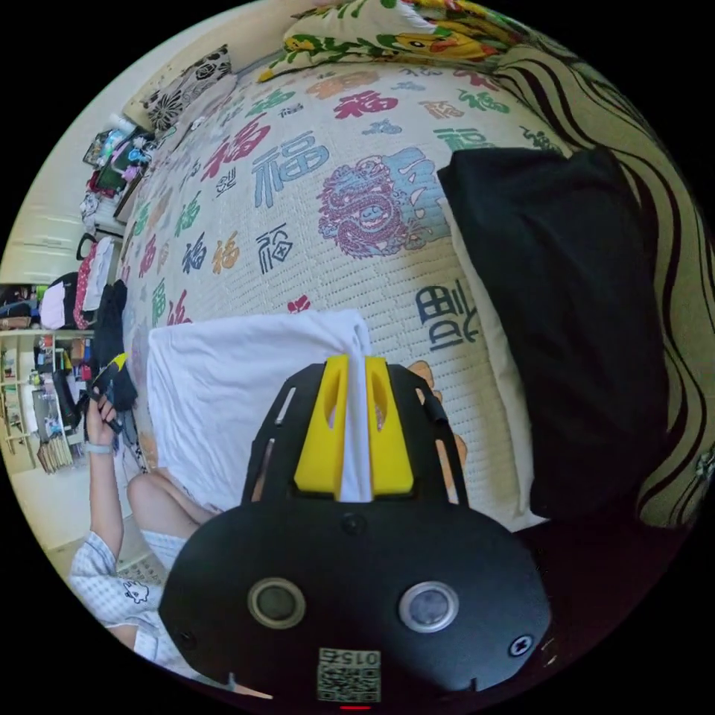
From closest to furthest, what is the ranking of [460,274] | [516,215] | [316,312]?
1. [516,215]
2. [460,274]
3. [316,312]

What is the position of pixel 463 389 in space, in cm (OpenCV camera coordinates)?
(9.6, 2.5, 18.1)

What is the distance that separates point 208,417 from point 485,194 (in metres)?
0.394

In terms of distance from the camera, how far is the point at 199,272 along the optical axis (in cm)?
25.5

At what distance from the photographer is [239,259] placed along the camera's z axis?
0.763 ft

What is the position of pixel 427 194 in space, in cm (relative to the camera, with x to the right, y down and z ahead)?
(7.2, -18.0, 17.5)

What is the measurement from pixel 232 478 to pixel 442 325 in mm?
344

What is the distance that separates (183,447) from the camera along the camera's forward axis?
0.942ft

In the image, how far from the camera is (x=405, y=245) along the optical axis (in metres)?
0.184

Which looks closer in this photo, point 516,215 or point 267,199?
point 516,215

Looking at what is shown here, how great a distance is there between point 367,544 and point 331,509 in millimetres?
13

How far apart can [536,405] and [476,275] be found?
0.113 metres

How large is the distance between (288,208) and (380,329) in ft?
0.642

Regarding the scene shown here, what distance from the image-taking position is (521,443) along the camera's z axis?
0.490 ft

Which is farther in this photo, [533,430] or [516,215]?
[533,430]

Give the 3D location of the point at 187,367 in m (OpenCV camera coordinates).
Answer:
(-0.266, 0.008, 0.258)

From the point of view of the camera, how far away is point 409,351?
0.190 m

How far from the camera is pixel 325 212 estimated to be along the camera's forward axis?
0.658ft

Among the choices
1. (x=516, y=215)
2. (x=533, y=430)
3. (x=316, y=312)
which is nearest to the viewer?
(x=516, y=215)

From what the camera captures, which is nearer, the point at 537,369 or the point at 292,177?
the point at 537,369

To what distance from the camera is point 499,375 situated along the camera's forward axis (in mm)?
159

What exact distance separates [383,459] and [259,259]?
261mm

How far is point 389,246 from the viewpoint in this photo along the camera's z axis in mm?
188
